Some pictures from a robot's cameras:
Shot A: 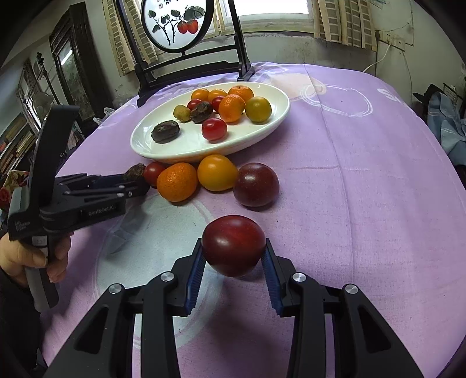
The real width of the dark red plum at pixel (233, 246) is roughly 3.9cm.
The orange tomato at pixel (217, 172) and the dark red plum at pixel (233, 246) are 8.8cm apart.
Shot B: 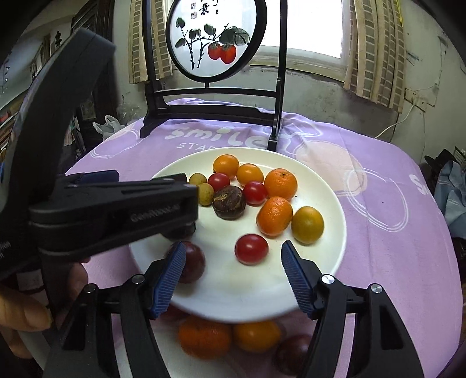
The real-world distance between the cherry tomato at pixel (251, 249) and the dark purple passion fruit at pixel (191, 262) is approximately 5.6cm.
